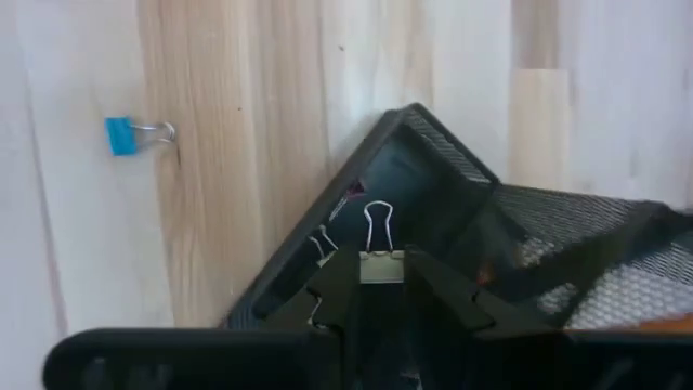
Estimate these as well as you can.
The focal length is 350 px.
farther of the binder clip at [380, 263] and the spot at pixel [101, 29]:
the spot at pixel [101, 29]
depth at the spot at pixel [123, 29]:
0.143 m
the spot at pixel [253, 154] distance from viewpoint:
0.161 m
